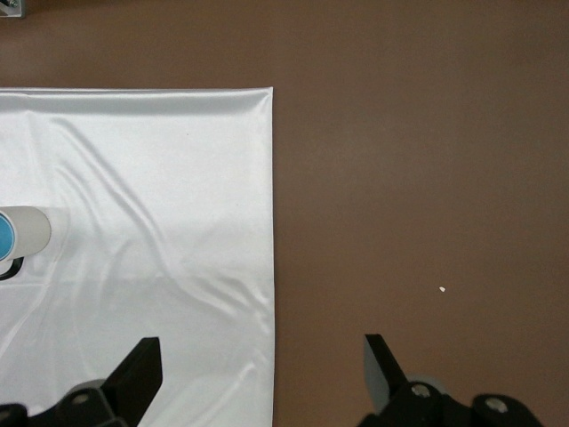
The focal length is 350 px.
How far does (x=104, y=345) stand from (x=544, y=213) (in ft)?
2.69

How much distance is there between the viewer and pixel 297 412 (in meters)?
0.63

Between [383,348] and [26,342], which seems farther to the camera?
[26,342]

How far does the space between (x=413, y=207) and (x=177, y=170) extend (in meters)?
0.42

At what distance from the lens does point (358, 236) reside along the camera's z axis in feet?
1.98

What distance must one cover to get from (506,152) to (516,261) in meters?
0.19

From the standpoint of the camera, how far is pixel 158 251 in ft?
2.00

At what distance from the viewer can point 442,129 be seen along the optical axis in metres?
0.59

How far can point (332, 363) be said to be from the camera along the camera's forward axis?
62.1 cm

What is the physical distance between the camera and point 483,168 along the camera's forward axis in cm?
59.0

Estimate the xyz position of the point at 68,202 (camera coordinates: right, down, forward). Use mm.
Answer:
(-386, -22, 606)

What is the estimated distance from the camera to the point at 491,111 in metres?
0.58

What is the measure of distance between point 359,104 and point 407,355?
1.486 feet

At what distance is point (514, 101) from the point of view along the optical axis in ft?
1.91

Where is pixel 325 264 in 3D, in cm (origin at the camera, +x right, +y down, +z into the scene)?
(6.9, 8.8, 60.8)

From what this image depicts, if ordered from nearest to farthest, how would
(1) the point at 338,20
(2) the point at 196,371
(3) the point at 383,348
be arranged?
1. (3) the point at 383,348
2. (1) the point at 338,20
3. (2) the point at 196,371

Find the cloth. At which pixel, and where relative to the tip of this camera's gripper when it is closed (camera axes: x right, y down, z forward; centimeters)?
(133,222), offset (-26.0, -4.6, 44.3)

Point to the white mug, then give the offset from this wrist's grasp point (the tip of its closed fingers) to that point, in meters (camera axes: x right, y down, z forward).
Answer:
[31, 231], offset (-0.415, -0.032, 0.405)

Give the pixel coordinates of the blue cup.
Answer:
(3, 235)

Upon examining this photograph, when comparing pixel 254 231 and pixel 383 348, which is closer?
pixel 383 348
